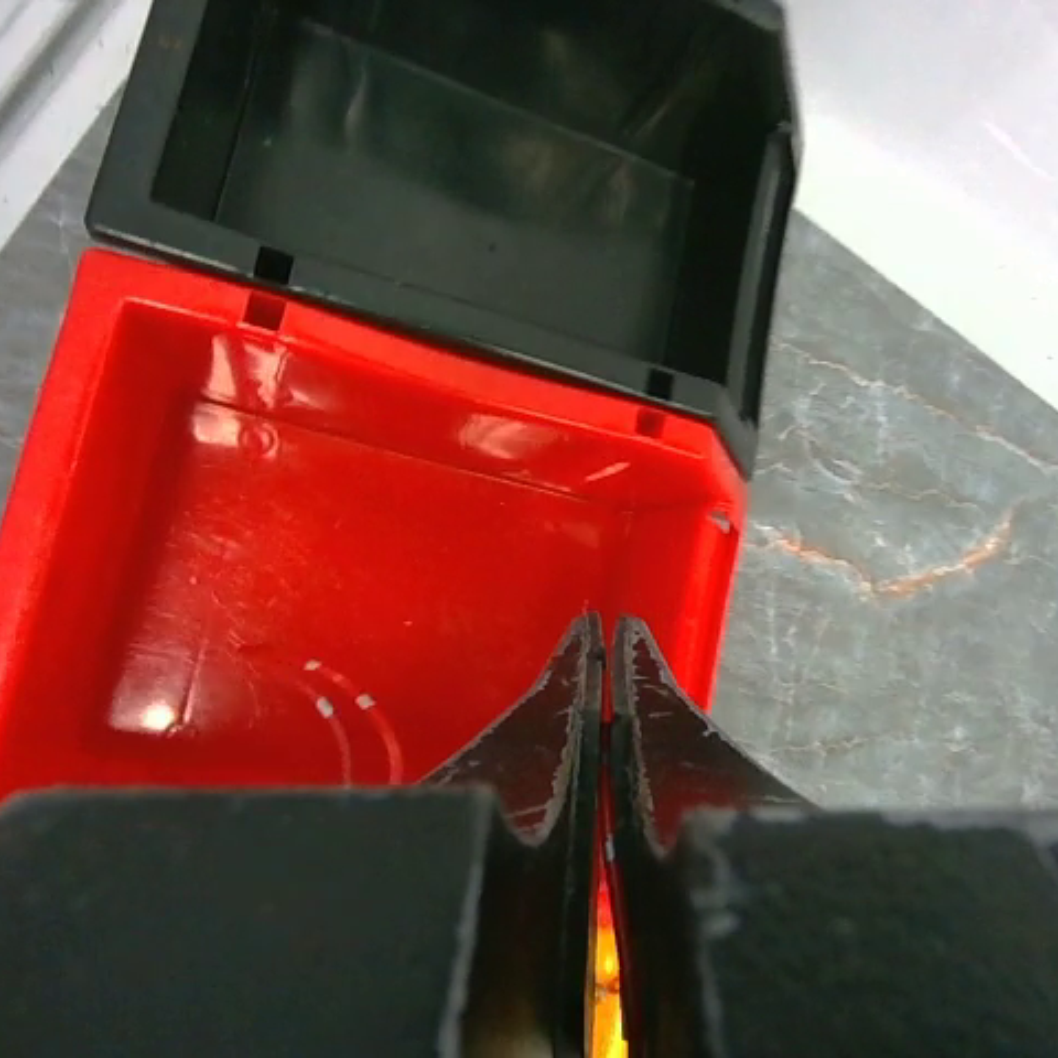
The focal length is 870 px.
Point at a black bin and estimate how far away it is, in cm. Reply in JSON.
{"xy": [541, 181], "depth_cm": 28.3}
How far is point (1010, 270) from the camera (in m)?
0.351
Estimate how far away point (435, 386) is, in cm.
19.1
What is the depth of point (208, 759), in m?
0.233
